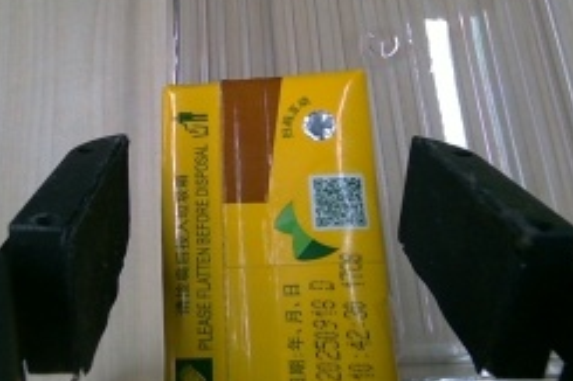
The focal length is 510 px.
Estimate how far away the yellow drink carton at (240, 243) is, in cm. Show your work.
Physical span ~ 3.8 cm
Opposite edges: (161, 245), (381, 241)
Span in pixels = sqrt((381 - 161)**2 + (245 - 241)**2) = 220 px
Distance from the camera = focal length * physical span / span in pixels = 510 * 3.8 / 220 = 8.8 cm
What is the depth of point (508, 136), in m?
0.21
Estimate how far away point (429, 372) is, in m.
0.18
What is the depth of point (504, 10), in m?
0.23
